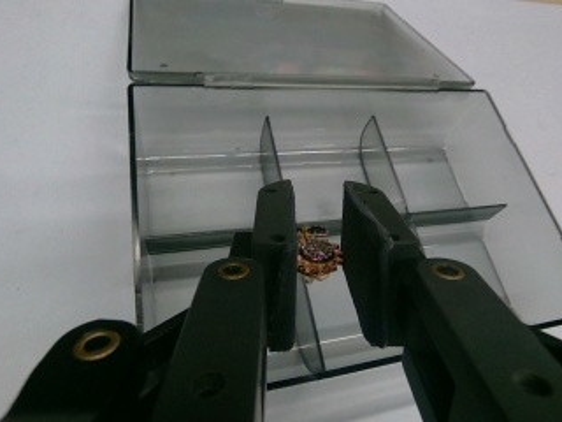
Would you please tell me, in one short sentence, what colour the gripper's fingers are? The gripper's fingers are black.
distance from camera to pixel [34, 76]? About 0.203 m.
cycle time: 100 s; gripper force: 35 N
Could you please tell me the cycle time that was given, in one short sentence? The cycle time given is 100 s.
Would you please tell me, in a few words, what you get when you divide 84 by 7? It's twelve
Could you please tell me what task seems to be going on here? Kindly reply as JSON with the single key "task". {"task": "using a gripper to pick up or place a small ornate item at a clear divided box"}
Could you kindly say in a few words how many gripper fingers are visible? Two fingers
